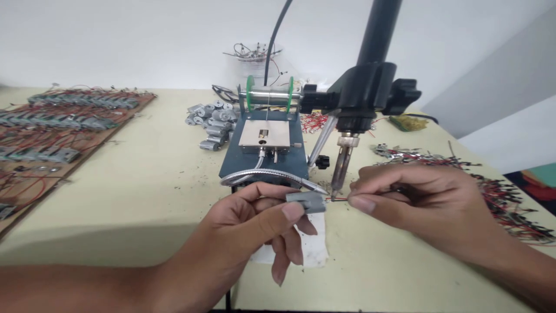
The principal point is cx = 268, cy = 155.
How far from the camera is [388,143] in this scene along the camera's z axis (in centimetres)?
29.9

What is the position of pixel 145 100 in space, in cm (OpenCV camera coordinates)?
(-35.5, -21.0, 41.1)

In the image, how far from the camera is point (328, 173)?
0.255 meters

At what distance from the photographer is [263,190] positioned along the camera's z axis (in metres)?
0.145

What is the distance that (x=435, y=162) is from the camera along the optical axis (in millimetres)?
258

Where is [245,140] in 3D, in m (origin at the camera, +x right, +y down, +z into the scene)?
(-0.029, -0.025, 0.182)

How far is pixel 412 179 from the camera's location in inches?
4.30

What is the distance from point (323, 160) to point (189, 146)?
0.266 metres

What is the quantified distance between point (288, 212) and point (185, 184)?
202 mm

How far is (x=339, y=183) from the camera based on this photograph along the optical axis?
105 millimetres

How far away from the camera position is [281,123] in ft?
0.634

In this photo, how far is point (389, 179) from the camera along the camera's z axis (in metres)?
0.111

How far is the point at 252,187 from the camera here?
0.147 meters

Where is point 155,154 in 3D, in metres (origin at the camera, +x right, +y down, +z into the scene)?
(-0.226, -0.002, 0.286)
